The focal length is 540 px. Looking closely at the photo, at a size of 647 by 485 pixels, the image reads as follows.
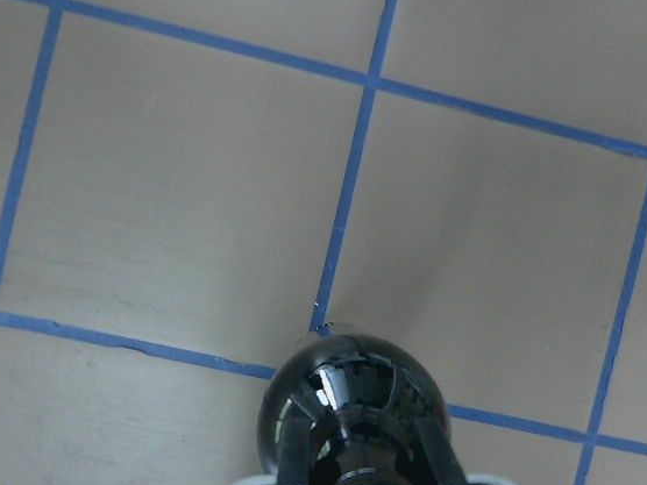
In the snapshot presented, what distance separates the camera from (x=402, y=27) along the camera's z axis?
42.4 centimetres

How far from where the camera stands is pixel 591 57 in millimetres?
437

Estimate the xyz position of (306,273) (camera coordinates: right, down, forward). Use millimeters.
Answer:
(-13, 25, 418)

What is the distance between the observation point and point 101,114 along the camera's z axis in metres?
0.406

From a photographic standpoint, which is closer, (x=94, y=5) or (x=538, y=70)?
(x=94, y=5)

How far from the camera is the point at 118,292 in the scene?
1.335 ft

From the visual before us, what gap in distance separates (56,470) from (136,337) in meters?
0.118

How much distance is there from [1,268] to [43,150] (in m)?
0.093

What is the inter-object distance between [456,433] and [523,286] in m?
0.129

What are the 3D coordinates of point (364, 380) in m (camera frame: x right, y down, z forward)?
(0.014, 0.048, 0.186)

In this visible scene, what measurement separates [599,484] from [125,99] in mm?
487

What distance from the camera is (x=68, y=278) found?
0.404 meters

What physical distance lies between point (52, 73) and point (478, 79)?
325mm

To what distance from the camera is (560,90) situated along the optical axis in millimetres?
435

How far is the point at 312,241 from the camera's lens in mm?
419

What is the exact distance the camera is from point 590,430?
0.437 m

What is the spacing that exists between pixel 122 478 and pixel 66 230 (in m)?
0.194

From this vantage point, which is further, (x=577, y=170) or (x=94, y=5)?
(x=577, y=170)

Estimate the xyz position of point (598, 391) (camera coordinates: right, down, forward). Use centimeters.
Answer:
(22.5, 12.2, 43.7)

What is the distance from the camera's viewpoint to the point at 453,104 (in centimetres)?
42.8

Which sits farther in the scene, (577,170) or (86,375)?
(577,170)
